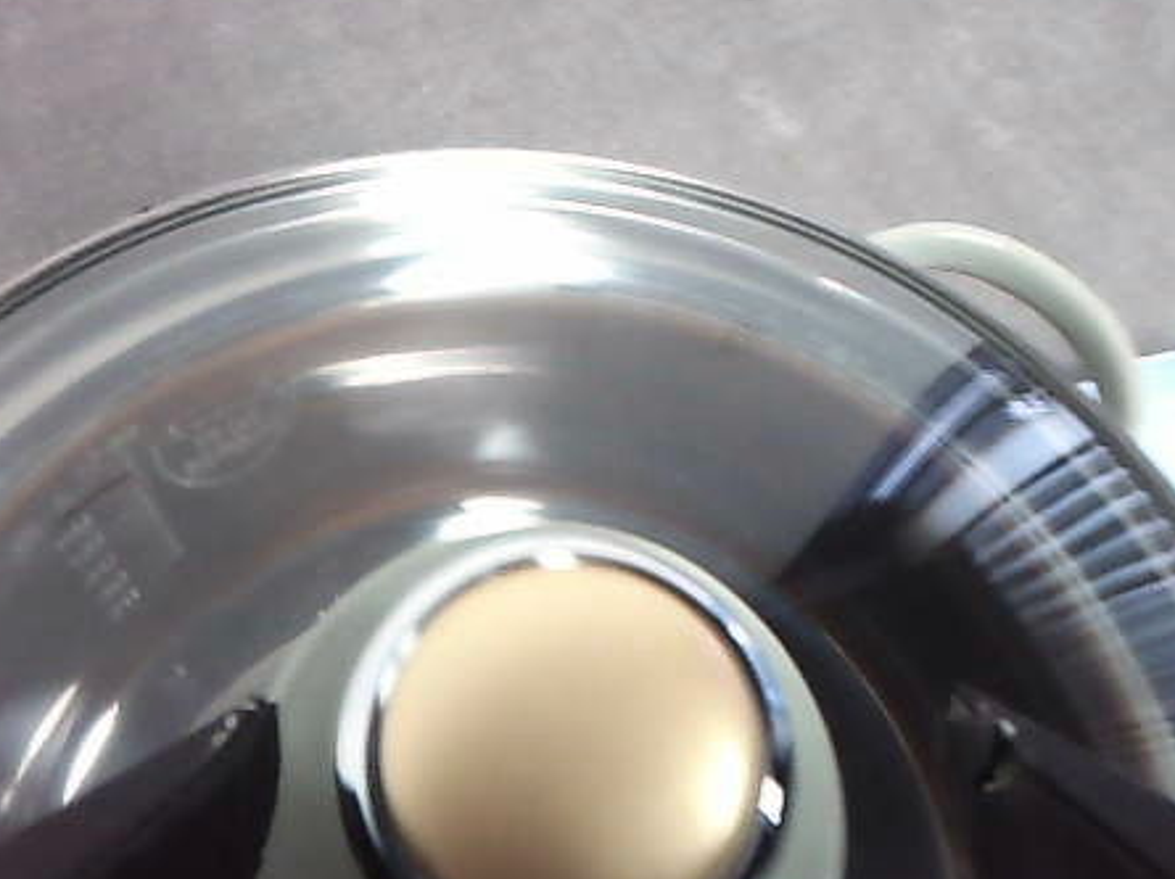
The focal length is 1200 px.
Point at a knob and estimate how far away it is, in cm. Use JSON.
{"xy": [553, 819], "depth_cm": 11.7}
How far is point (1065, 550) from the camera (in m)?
0.216
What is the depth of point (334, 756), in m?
0.128
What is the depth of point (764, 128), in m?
0.415
